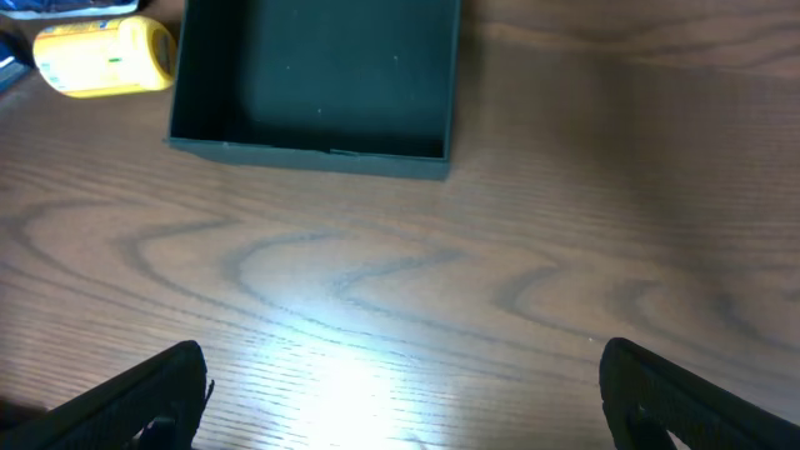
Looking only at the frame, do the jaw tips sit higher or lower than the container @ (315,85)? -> Lower
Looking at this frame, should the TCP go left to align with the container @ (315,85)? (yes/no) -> Yes
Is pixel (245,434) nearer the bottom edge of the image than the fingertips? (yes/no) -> Yes
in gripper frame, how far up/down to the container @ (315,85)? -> Up 3.4 cm
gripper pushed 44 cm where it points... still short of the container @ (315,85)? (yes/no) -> No
